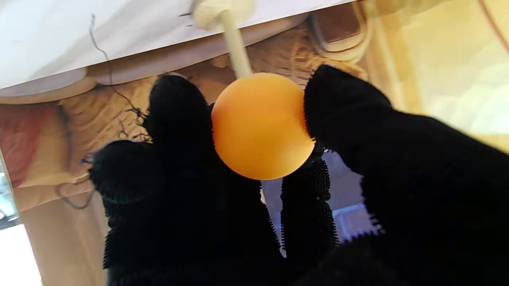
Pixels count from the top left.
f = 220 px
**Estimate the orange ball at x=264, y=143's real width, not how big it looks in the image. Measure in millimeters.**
39 millimeters

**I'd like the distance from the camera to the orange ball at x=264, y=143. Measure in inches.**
3.5 inches

